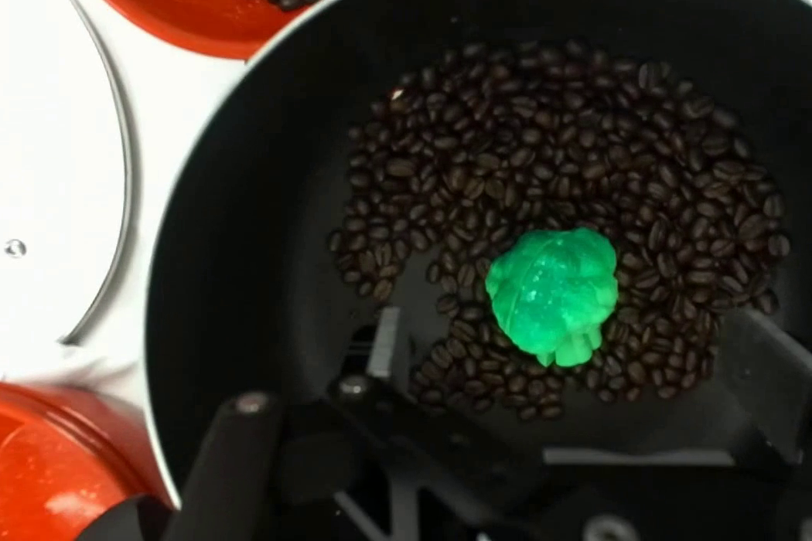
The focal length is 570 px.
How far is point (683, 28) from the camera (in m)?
0.190
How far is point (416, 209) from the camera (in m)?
0.261
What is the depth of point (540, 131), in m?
0.246
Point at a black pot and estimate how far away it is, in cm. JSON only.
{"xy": [257, 314], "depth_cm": 24.5}
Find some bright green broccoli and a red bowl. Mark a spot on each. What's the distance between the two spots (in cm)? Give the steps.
Bright green broccoli: pixel (552, 290), depth: about 21.2 cm
Red bowl: pixel (219, 24), depth: about 23.4 cm
Offset across the image: about 17.3 cm
Depth offset = 23.4 - 21.2 = 2.2 cm
Total distance = sqrt(offset across the image^2 + depth offset^2) = sqrt(17.3^2 + 2.2^2) = 17.4 cm
